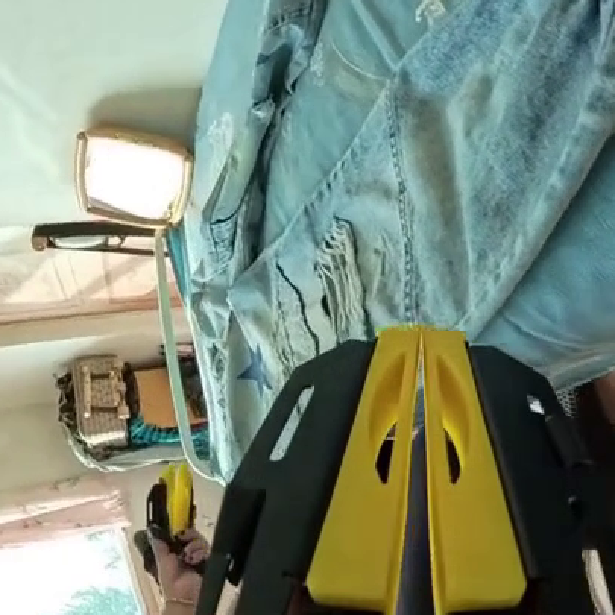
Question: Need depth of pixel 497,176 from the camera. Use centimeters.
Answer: 21.6

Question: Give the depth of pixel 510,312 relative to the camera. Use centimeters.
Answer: 24.2

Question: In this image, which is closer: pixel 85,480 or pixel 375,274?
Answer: pixel 375,274

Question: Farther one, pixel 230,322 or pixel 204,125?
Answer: pixel 204,125

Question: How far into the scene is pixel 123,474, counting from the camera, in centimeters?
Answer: 289.6

